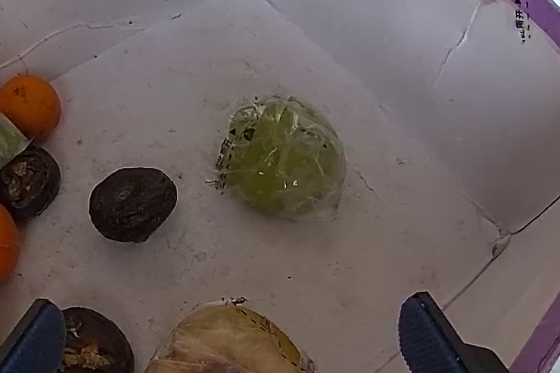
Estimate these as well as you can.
Does nudging the wrinkled dark fruit at x=132, y=202 on its right side, as the camera sees it, move it farther or closer, relative to the slippery plastic-wrapped green fruit at x=279, y=154? Return JSON.
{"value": "farther"}
For someone opposite the camera, to bring the slippery plastic-wrapped green fruit at x=279, y=154 closer to the dark round fruit at x=27, y=181, should I say move it to your left or right? Return JSON.
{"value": "right"}
Which should a helper touch first if told to work through the objects from right to left in this photo, the dark round fruit at x=27, y=181 or the wrinkled dark fruit at x=132, y=202? Return JSON.
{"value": "the wrinkled dark fruit"}
